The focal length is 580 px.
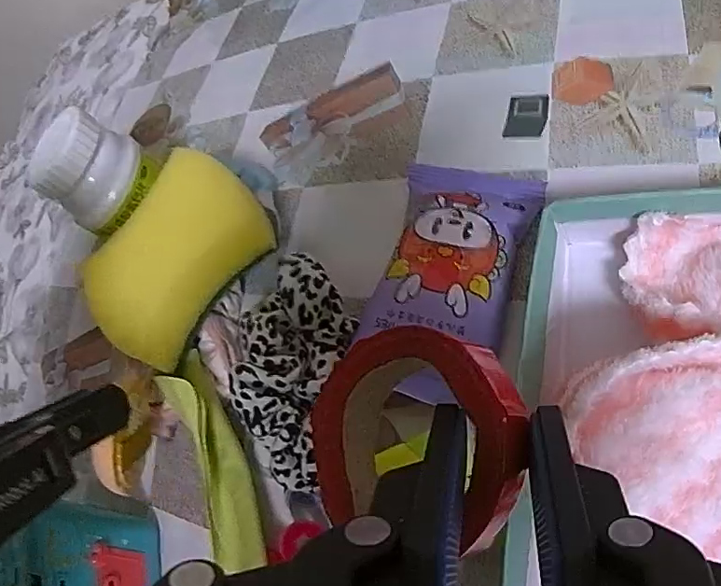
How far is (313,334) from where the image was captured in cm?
24.0

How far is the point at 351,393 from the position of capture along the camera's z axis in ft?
0.449

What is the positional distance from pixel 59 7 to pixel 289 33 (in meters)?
0.476

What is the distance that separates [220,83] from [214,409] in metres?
0.251

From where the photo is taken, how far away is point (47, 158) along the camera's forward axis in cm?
27.5

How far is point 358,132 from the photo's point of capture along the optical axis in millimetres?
303

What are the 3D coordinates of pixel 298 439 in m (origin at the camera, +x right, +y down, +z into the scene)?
(-0.026, 0.059, 0.228)

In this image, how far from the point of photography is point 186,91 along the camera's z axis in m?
0.419

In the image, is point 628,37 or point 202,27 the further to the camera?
point 202,27

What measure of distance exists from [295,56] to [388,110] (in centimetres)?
10.7

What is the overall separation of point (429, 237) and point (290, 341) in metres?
0.074

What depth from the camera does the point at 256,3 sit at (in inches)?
16.73

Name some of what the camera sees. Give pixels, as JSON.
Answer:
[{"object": "red tape roll", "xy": [420, 425]}]

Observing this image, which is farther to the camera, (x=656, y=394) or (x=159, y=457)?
(x=159, y=457)

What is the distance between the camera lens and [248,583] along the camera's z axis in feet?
0.251

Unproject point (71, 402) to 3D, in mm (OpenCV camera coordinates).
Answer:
(-113, 42, 199)

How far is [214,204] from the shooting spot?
25.5cm

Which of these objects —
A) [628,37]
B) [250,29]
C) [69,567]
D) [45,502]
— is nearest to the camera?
[45,502]
